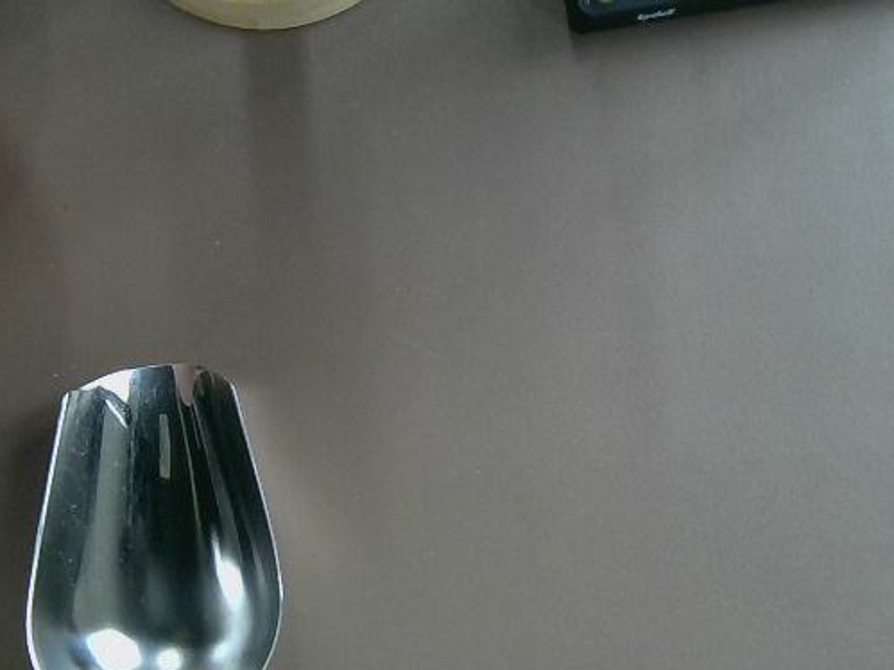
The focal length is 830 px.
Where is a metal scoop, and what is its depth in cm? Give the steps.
Location: (156, 586)
Edge pixels: (29, 591), (277, 628)
Span in the image = sqrt((277 - 29)**2 + (628 - 591)**2) = 251 px
Real span ~ 9.7 cm
Depth = focal length * real span / span in the image = 830 * 9.7 / 251 = 32.1 cm
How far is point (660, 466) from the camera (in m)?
0.354
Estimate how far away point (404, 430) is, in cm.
35.4
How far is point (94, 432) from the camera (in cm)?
33.5
